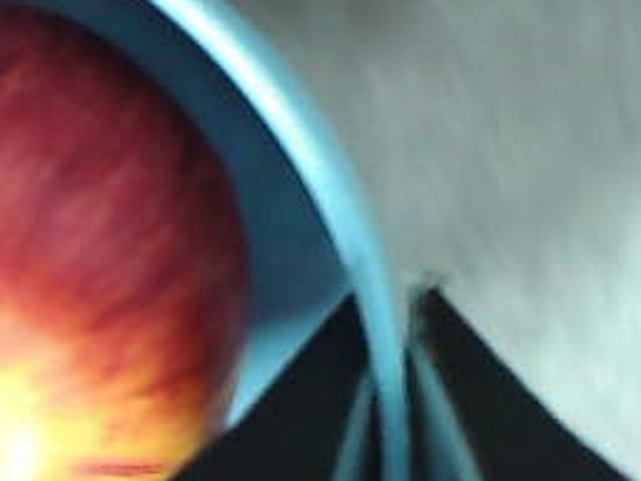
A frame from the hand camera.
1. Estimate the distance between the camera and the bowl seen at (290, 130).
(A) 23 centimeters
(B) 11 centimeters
B
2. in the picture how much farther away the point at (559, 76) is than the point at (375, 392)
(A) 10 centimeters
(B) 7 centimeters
B
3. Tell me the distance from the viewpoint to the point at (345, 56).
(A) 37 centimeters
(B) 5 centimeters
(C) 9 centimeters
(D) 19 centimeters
D
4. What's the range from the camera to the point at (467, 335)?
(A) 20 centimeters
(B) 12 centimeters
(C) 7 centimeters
B
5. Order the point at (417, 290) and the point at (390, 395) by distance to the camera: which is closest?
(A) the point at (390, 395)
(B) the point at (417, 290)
A
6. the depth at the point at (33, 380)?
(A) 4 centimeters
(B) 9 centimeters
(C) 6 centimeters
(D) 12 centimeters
D
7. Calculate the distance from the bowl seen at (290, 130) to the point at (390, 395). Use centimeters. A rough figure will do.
3 centimeters
